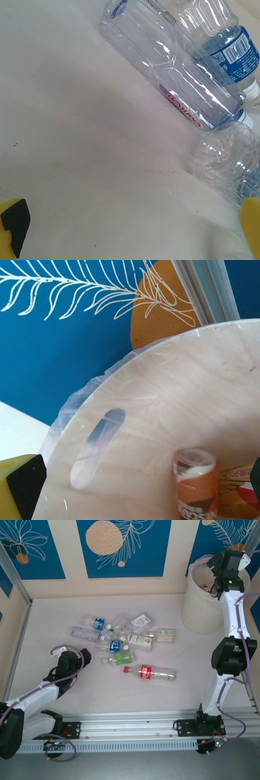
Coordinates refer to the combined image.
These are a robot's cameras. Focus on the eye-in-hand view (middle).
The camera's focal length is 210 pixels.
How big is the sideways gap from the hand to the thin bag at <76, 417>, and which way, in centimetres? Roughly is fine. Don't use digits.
Left by seven centimetres.

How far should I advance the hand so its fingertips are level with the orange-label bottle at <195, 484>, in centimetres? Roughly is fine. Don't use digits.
Eleven centimetres.

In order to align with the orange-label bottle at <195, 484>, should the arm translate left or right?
Right.

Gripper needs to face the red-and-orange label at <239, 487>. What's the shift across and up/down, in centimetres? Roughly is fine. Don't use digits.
Right by twelve centimetres, then down by seventeen centimetres.

